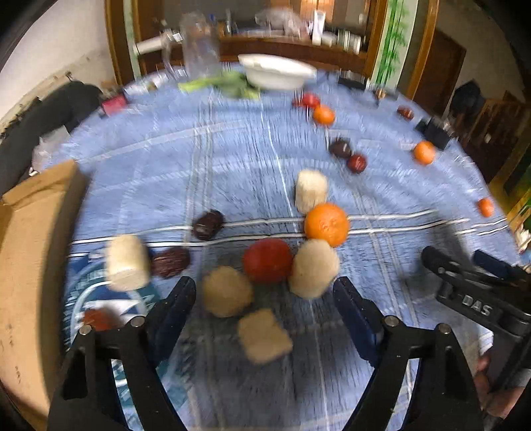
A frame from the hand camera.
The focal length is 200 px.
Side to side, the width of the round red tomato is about 3 cm.
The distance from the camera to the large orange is 13 cm.
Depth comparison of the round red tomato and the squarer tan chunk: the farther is the round red tomato.
